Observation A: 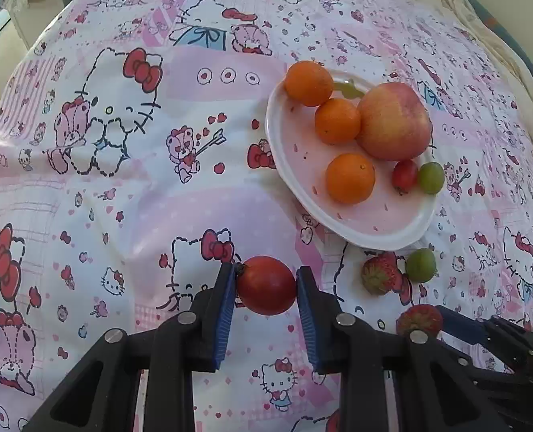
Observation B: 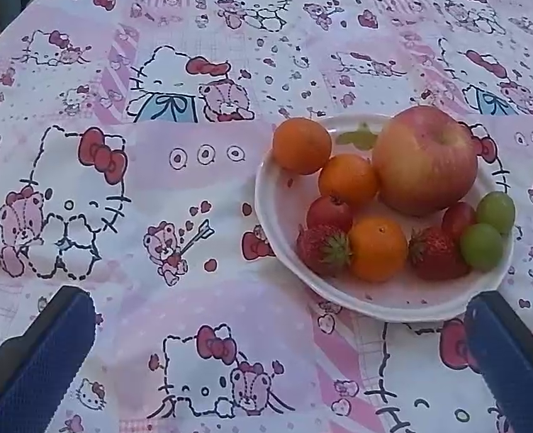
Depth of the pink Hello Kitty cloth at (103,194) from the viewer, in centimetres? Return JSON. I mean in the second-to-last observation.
{"result_cm": 14.7}
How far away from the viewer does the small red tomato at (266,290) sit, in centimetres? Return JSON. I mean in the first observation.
{"result_cm": 11.2}
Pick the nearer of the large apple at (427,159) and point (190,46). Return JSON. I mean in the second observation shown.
{"result": "large apple at (427,159)"}
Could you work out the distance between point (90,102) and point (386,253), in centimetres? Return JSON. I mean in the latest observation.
{"result_cm": 25.8}
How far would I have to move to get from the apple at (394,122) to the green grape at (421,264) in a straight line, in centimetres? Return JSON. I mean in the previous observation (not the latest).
{"result_cm": 12.9}
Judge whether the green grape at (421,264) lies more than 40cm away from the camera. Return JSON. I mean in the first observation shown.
{"result": false}
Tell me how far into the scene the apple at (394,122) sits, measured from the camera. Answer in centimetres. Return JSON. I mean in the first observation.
{"result_cm": 18.0}
